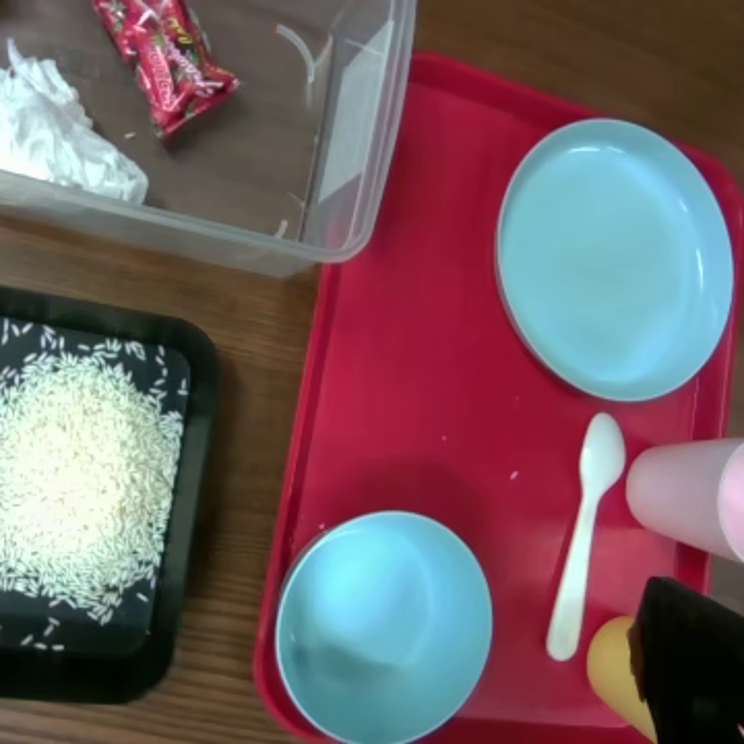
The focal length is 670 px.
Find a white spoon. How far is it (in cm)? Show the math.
Location: (606, 447)
Edge pixels: (561, 661), (610, 416)
Span in pixels = sqrt((610 - 561)^2 + (661 - 416)^2) = 250 px
Actual span: about 15.9 cm
Depth = focal length * actual span / span in pixels = 670 * 15.9 / 250 = 42.6 cm
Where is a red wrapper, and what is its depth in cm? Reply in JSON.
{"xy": [156, 32], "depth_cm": 35.0}
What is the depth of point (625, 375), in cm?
44.2
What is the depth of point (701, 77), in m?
0.49
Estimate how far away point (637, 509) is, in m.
0.43
